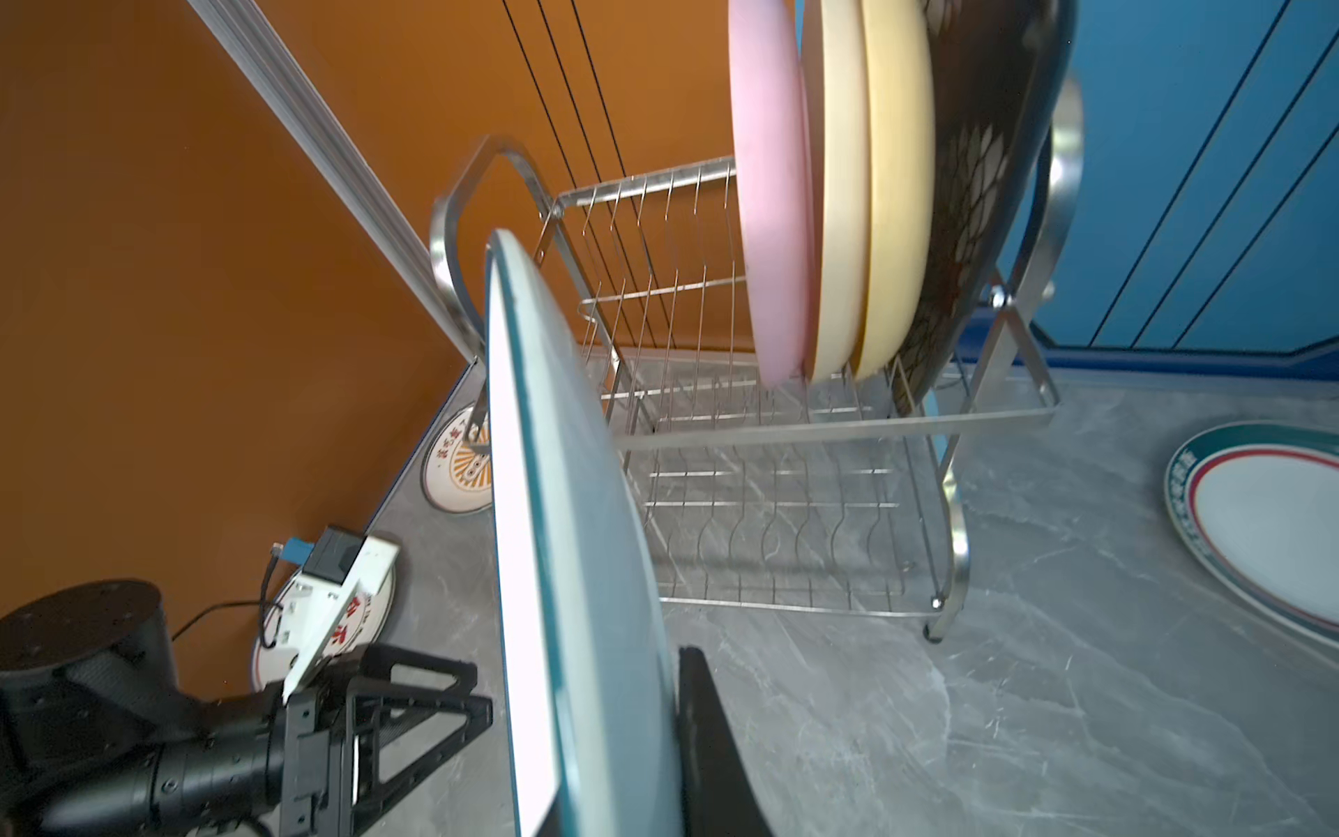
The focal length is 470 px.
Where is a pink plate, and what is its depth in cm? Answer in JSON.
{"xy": [769, 120], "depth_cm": 18.1}
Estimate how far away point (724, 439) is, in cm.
23.4
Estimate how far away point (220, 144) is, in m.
0.55
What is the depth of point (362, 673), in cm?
30.9
